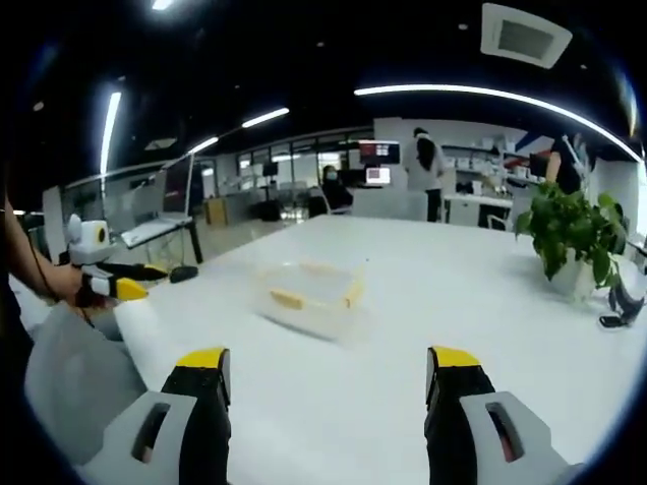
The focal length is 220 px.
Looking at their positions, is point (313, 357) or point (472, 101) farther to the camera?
point (472, 101)

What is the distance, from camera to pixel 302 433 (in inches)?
6.45

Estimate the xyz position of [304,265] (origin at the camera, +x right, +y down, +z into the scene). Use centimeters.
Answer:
(-3.7, 4.6, 42.5)

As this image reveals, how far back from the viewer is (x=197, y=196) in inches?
198.48

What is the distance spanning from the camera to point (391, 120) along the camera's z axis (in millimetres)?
4991

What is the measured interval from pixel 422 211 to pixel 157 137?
585.4 cm

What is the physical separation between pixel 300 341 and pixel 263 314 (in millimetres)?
109

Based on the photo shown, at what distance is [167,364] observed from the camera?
238mm

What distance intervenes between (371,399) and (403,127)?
6.07 m

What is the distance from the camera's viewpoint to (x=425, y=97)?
363.4 cm

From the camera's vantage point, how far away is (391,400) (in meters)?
0.20

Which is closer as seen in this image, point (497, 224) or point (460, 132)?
point (497, 224)

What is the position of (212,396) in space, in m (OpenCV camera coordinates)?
(-0.042, 0.057, 0.057)

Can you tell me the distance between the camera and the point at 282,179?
567.8 centimetres

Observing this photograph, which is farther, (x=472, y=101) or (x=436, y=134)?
(x=436, y=134)

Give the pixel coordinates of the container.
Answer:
(309, 291)

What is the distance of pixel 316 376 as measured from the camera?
247 millimetres

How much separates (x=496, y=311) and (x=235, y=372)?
1.572 feet
